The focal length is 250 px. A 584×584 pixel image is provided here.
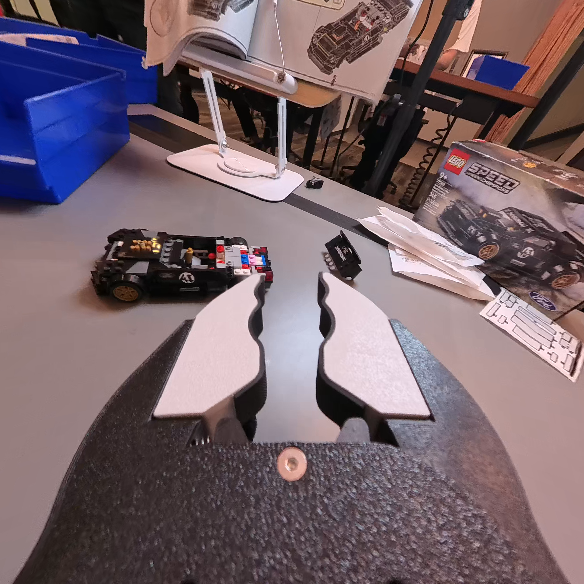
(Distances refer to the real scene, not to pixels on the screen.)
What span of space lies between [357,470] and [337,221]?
0.402m

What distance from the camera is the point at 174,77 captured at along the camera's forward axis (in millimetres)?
787

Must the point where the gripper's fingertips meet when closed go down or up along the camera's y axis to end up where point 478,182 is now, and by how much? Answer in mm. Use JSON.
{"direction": "up", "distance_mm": 155}

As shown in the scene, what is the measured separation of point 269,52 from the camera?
310 millimetres

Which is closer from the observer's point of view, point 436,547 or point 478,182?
point 436,547

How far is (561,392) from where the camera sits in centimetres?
25.0

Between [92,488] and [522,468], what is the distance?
0.271m

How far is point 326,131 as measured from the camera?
214.9 centimetres

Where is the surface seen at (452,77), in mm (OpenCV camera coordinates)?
(717, -962, 1097)

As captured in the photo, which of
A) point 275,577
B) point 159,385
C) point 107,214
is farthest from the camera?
point 107,214

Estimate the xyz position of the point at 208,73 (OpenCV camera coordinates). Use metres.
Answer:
(-0.135, -0.354, 0.397)

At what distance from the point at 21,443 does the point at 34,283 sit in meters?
0.135

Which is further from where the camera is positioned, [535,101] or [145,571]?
[535,101]

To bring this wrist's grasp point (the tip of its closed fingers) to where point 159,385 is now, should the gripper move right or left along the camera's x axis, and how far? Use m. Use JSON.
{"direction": "left", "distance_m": 0.037}

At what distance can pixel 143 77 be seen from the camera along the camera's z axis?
24.33 inches

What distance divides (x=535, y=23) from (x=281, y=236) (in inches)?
193.38

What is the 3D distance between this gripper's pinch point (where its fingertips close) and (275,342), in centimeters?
9.2

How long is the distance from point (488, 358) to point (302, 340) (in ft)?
0.676

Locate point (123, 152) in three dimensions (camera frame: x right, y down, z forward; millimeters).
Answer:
(-291, -239, 421)

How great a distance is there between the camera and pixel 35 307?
0.631 ft

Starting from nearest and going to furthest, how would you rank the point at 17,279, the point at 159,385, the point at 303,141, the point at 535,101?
the point at 159,385
the point at 17,279
the point at 535,101
the point at 303,141

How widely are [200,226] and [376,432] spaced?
31.4cm

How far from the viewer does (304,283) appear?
283mm

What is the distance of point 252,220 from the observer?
14.05 inches

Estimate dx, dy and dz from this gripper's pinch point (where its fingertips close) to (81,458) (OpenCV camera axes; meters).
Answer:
(-0.046, 0.045, -0.090)

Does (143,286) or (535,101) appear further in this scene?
(535,101)

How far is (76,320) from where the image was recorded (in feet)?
0.633
